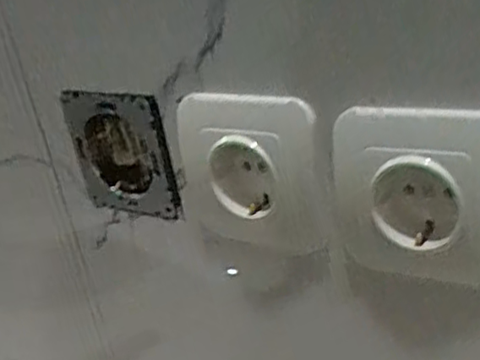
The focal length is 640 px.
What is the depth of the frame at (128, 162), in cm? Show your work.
Endpoints: (62, 91), (177, 219)
Actual span ~ 10.1 cm
Span in pixels = sqrt((177 - 62)**2 + (219 - 91)**2) = 172 px
Depth = focal length * actual span / span in pixels = 640 * 10.1 / 172 = 37.6 cm
